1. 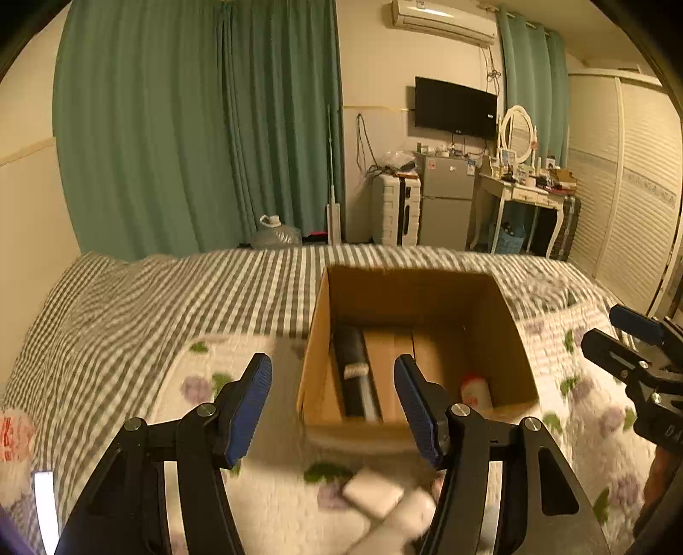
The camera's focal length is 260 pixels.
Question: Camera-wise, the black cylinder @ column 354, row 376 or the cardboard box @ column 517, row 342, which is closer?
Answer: cardboard box

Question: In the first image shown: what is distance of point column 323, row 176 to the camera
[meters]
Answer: 2.05

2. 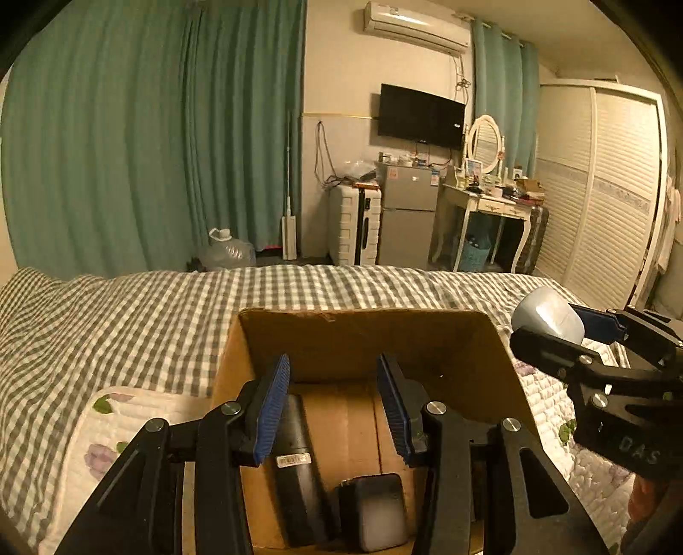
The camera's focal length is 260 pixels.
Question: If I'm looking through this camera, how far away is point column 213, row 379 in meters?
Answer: 0.26

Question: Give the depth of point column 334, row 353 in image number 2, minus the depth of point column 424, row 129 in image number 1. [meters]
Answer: -1.47

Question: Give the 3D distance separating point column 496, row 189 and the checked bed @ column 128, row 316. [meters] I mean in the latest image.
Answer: 2.30

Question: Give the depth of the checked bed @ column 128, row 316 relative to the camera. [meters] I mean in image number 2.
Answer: 0.31

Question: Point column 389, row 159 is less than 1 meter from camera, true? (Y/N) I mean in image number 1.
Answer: N

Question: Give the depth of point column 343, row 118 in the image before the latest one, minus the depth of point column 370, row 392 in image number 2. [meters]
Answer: 1.47

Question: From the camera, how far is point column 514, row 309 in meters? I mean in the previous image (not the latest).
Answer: 0.38

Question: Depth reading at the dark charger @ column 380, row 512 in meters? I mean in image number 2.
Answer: 0.14

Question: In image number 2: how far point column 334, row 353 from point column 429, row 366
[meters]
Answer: 0.11

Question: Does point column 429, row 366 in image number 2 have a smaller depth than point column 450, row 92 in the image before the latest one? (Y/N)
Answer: Y

